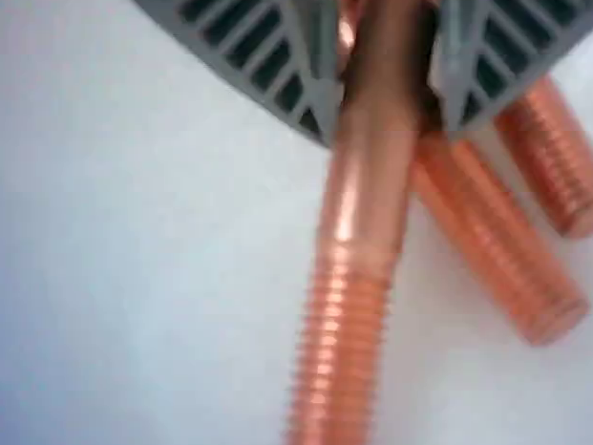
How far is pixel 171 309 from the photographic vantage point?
16.6cm

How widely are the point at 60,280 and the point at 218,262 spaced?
0.198ft

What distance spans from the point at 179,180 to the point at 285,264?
0.05m

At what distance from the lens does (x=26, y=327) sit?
0.17 meters

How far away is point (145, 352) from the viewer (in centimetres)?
17.4

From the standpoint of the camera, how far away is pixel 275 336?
0.17m

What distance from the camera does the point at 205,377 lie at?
178mm

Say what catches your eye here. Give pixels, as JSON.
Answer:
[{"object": "held bolt", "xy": [357, 281]}]

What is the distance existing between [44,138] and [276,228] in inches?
3.16

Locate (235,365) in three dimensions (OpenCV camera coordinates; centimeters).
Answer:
(-2.5, 5.8, 17.5)

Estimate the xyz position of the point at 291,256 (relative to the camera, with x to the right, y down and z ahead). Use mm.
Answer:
(-2, 12, 154)

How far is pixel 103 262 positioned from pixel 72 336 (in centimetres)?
3.9

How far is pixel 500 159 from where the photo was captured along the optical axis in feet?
0.46

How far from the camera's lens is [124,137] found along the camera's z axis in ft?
0.45

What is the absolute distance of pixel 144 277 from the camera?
0.16m
